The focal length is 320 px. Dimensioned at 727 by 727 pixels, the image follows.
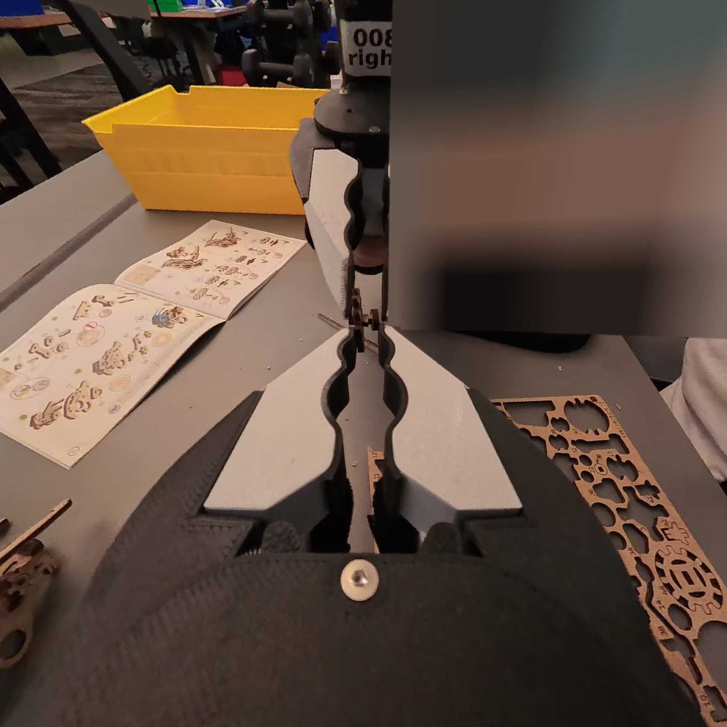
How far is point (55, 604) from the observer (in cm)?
16.5

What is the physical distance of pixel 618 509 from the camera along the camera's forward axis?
7.49 inches

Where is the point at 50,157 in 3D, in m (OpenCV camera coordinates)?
(-1.786, -1.176, 1.841)

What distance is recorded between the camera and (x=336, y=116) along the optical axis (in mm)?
182

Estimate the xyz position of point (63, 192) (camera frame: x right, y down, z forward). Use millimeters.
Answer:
(-444, -253, 479)

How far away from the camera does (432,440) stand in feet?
0.26

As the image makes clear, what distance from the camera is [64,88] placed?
12.997ft

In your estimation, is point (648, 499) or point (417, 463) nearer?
point (417, 463)

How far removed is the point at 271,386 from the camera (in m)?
0.10

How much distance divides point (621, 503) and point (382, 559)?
0.21 meters

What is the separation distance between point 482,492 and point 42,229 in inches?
22.93

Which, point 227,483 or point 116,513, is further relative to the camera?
point 116,513

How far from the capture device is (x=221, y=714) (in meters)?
0.04

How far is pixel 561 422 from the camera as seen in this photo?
230 millimetres

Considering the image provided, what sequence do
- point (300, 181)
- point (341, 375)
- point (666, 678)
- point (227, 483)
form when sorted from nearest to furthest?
point (666, 678)
point (227, 483)
point (341, 375)
point (300, 181)

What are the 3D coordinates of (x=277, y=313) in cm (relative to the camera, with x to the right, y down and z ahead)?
(-8.3, -4.8, 30.6)

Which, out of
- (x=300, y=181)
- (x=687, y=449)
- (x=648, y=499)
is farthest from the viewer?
(x=687, y=449)

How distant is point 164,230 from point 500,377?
0.43 m

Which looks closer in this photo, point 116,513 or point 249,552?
point 249,552

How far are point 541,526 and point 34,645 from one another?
0.765 ft

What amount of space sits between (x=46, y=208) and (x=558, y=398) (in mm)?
662

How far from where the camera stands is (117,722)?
0.04 m

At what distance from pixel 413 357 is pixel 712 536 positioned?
22.2cm
